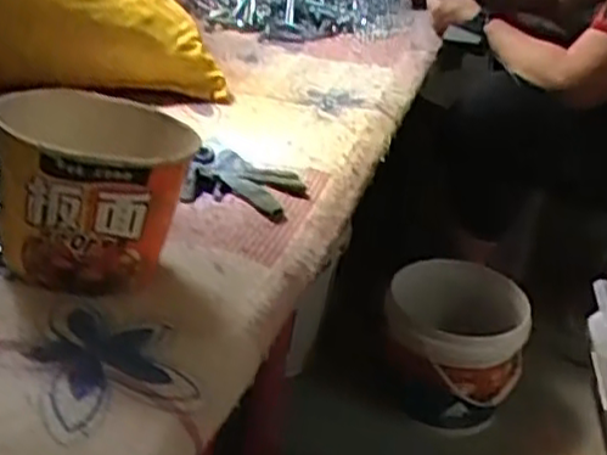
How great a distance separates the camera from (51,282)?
55.0cm

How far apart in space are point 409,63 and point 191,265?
642 millimetres

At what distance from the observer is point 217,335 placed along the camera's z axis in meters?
0.541

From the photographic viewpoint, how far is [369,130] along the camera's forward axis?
91.2 cm

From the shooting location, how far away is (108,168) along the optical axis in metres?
0.511

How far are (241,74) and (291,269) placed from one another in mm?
478

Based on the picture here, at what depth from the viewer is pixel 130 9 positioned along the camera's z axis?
0.895 metres

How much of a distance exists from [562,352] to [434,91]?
1.589 feet

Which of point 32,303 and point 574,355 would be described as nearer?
point 32,303

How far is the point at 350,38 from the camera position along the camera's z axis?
1.275 metres

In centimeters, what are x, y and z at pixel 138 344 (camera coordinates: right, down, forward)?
(-10.5, 7.4, 50.8)

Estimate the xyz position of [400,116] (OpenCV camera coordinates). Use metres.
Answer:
(0.120, -0.138, 0.999)

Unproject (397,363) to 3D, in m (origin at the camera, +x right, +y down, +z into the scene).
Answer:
(0.134, 0.194, 1.156)

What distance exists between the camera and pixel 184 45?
966 mm

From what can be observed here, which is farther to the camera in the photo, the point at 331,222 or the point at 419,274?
the point at 419,274

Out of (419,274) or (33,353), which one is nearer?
(33,353)

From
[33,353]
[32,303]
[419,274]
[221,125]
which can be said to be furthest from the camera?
[419,274]

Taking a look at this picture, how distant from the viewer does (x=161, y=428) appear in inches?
17.75

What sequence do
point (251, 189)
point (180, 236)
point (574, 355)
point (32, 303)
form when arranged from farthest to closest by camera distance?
point (574, 355) → point (251, 189) → point (180, 236) → point (32, 303)

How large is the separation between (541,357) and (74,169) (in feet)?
3.333

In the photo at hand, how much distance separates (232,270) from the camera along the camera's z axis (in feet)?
2.045

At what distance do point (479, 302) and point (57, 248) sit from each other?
77.9cm

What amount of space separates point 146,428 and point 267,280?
7.42 inches
